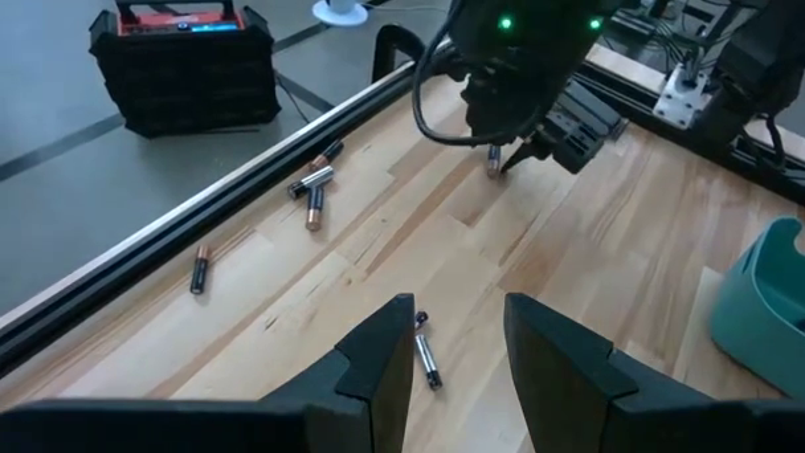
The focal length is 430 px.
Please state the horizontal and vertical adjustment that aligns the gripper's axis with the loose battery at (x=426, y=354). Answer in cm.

1.1 cm left, then 15.0 cm down.

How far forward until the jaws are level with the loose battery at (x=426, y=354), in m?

0.197 m.

